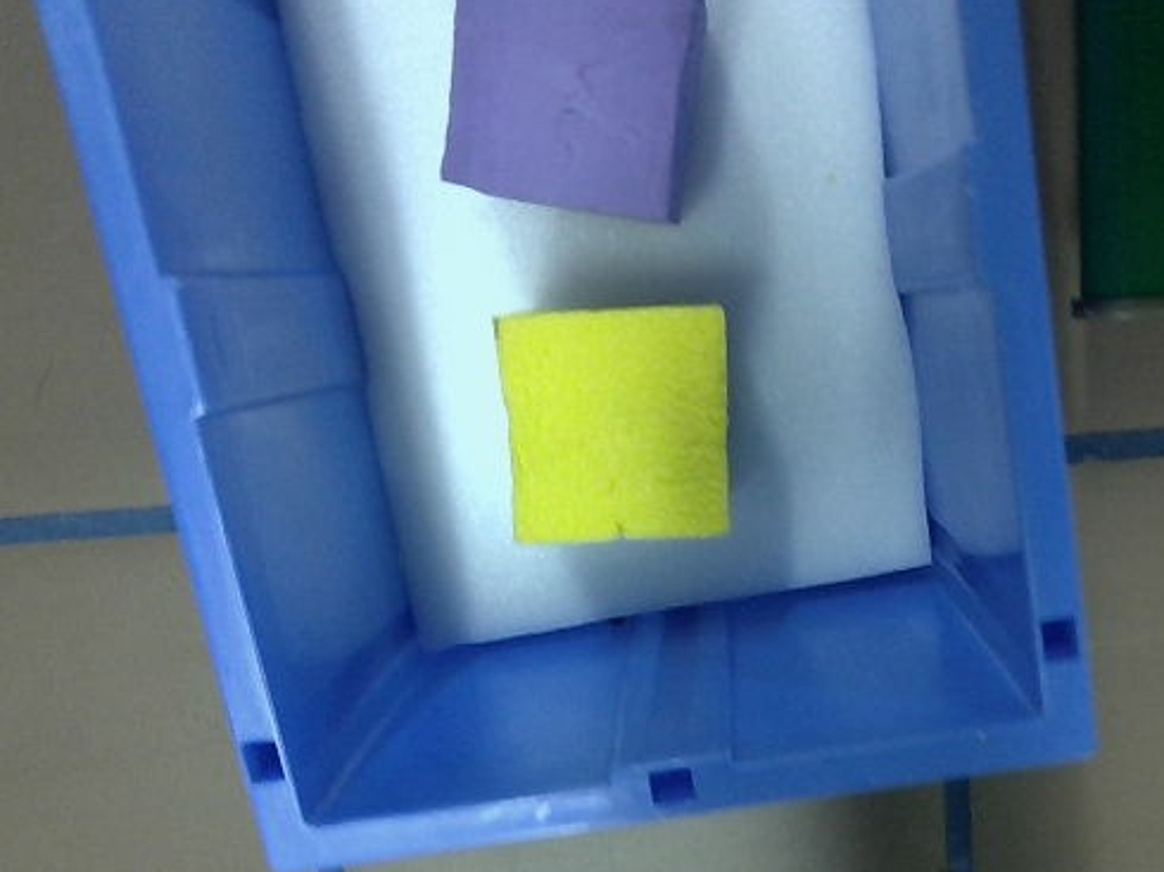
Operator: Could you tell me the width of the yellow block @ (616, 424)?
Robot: 0.061m
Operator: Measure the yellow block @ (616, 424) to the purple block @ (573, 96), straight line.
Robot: 0.090m
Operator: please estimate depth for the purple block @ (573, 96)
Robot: 0.300m
